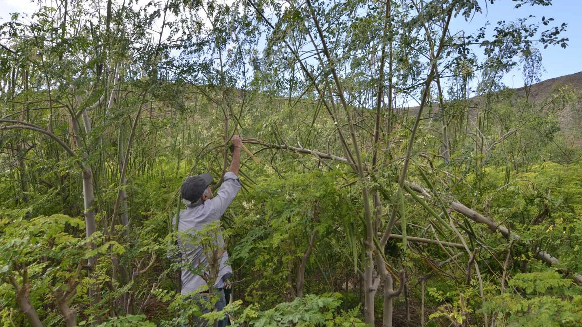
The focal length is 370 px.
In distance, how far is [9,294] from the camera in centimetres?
200

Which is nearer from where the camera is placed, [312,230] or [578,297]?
[578,297]

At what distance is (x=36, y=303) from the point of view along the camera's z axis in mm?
2309

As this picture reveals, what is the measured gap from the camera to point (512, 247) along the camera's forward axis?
3135mm

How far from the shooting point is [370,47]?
2186mm

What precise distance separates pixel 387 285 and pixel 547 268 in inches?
49.5

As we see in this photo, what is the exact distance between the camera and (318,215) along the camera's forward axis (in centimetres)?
262

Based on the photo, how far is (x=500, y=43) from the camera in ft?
6.23

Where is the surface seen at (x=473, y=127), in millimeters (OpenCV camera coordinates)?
(2239, -445, 4512)

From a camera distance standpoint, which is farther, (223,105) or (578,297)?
(223,105)

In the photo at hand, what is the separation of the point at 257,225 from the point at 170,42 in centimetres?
184

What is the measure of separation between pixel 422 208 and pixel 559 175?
7.86 ft

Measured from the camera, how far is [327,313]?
2289 mm

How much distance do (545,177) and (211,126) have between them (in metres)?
3.47

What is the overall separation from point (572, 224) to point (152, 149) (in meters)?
4.02

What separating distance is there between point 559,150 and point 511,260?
6.88 m

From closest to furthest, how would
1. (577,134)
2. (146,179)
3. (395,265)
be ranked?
(395,265), (146,179), (577,134)

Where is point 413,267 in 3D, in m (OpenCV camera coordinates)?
(1.11, 0.95, 3.35)

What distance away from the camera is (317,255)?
3338 mm

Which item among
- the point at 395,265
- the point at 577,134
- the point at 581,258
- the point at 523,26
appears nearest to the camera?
the point at 523,26

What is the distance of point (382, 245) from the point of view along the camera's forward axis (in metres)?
2.60

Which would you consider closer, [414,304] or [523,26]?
[523,26]

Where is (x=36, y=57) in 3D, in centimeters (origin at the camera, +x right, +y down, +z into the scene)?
(-219, -92, 317)
